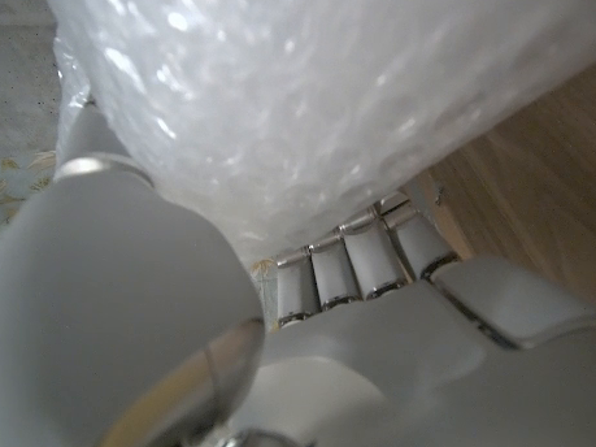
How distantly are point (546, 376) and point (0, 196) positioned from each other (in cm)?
99.1

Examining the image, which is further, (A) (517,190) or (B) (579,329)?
(A) (517,190)

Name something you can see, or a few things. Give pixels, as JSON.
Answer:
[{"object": "roll", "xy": [348, 96]}]

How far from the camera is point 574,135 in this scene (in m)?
0.166

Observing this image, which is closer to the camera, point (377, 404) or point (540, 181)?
point (377, 404)

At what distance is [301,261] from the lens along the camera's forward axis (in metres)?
0.108

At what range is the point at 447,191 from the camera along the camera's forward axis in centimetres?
27.5

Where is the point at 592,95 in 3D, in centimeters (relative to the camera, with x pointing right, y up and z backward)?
(15.9, 6.3, -15.4)

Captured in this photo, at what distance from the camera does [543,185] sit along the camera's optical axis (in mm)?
187

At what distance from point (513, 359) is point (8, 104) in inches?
48.45

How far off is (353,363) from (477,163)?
23.8 centimetres

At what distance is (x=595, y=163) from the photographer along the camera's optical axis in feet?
0.513

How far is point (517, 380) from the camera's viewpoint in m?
0.049

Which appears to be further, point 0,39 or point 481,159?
point 0,39

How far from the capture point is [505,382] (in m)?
0.049

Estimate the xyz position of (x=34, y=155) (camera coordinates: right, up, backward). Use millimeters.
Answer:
(-701, 166, -789)

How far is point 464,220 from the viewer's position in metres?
0.258

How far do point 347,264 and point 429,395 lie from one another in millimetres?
52
